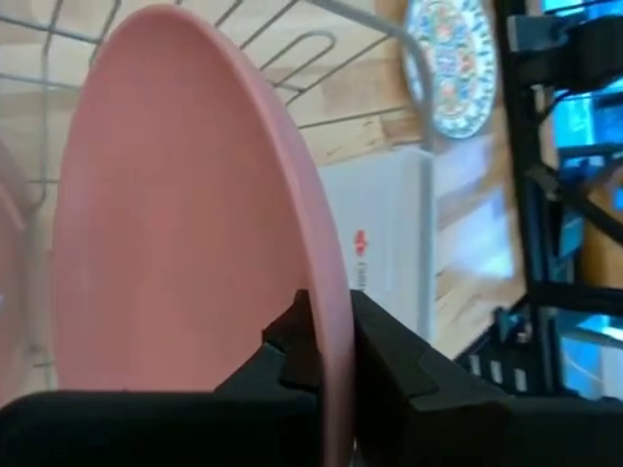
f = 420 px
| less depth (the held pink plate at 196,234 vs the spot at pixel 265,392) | spot at pixel 265,392 |
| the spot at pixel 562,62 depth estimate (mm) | 628 |
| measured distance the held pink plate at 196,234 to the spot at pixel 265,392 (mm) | 111 |
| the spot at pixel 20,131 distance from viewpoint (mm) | 260 |
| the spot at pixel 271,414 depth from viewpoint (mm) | 34 |
